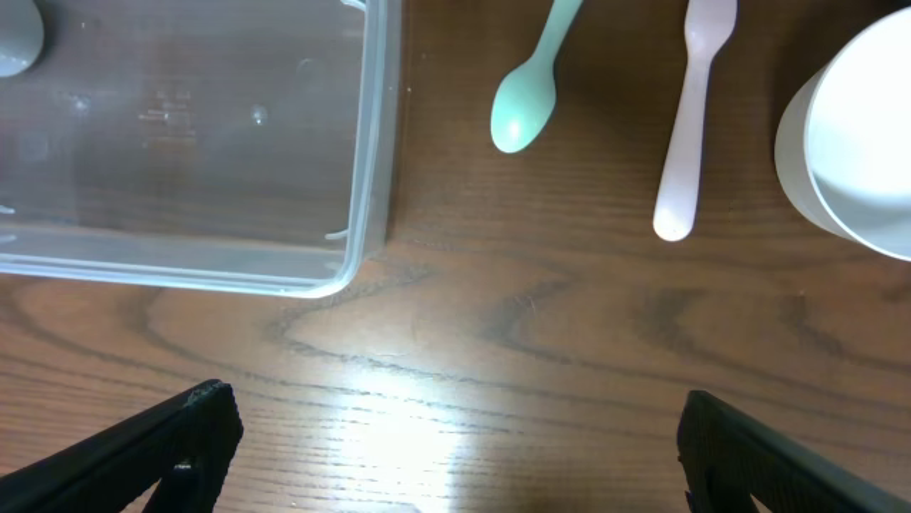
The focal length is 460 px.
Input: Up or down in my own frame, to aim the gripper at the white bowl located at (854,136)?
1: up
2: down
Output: 1: up
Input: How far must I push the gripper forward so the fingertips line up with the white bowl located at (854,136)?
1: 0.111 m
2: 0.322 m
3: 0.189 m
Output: 3: 0.189 m
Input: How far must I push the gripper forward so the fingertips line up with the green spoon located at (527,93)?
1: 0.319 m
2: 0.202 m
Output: 2: 0.202 m
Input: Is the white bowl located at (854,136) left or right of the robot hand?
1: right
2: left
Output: 1: right
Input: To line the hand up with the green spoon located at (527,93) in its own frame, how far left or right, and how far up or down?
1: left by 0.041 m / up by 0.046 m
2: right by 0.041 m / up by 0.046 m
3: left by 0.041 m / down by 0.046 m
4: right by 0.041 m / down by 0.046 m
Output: 2: right by 0.041 m / up by 0.046 m
